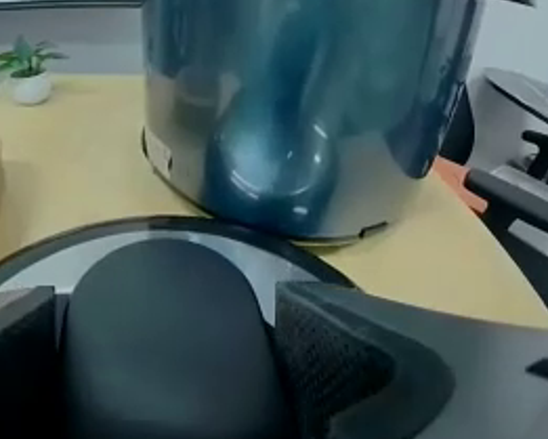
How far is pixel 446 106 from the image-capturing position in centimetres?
18.6

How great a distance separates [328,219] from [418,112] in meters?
0.081

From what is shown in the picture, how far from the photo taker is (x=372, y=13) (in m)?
0.127

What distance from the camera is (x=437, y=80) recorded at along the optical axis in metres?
0.165

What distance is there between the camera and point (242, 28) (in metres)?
0.136

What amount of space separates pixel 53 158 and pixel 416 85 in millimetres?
306

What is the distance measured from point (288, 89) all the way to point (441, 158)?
87.5cm

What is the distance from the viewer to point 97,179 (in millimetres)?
250

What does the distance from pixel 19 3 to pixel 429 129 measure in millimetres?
743

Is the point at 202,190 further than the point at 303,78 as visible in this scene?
Yes

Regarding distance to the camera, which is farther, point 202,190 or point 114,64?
point 114,64

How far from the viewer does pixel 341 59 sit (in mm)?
141

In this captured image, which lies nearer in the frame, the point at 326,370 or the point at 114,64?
the point at 326,370

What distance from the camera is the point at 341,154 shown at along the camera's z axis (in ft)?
0.577

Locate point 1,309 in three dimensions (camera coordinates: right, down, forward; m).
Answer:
(-0.062, 0.027, 0.059)

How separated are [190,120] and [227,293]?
0.407 feet

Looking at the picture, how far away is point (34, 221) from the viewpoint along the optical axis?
0.197m

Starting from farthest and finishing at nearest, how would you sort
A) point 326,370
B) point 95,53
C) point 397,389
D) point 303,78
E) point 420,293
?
point 95,53
point 420,293
point 303,78
point 326,370
point 397,389

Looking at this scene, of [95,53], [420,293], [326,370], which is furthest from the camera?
[95,53]

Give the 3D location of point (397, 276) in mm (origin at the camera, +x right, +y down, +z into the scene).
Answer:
(88, 41, 239)

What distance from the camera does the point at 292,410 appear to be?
9.9 cm

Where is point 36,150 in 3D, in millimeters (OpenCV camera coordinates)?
(-239, -61, 258)

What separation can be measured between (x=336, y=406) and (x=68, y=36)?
1.044 metres
